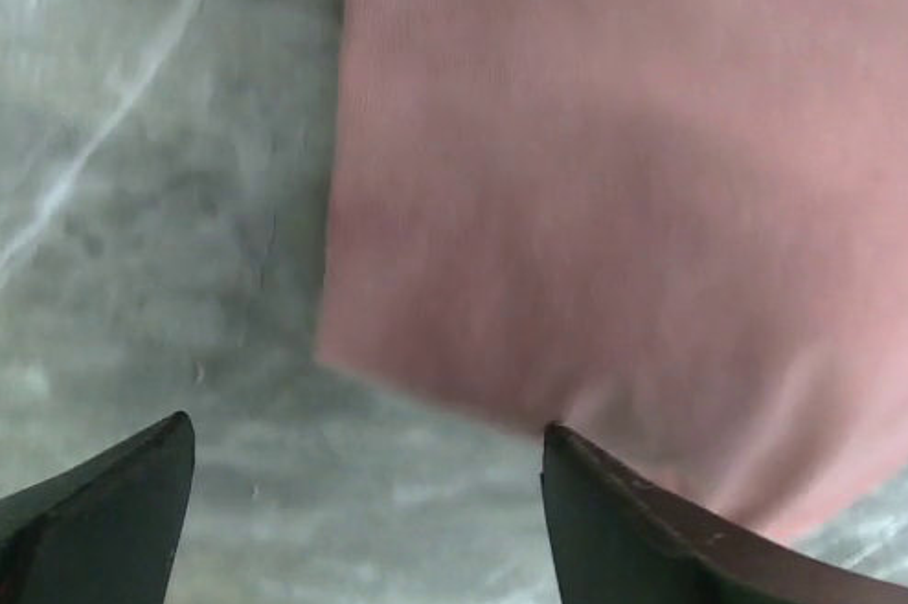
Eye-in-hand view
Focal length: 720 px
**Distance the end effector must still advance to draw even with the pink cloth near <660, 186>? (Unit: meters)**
0.03 m or so.

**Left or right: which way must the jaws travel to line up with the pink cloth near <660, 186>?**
Going by the photo, right.

